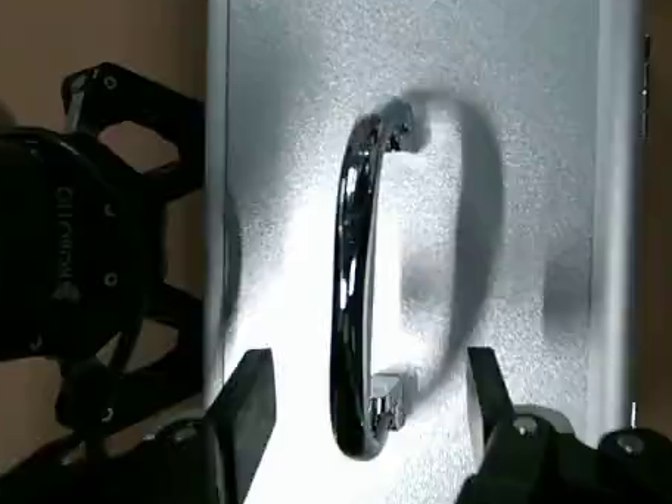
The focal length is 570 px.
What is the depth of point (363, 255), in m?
0.148
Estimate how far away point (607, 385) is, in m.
0.179
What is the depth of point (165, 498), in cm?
8.0
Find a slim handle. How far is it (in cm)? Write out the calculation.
Location: (361, 285)
Opposite edges: (365, 459), (374, 114)
Apparent size = sqrt((374 - 365)^2 + (459 - 114)^2) = 345 px
Actual size: about 9.6 cm
Distance from the camera = focal length * actual size / apparent size = 570 * 9.6 / 345 = 15.9 cm
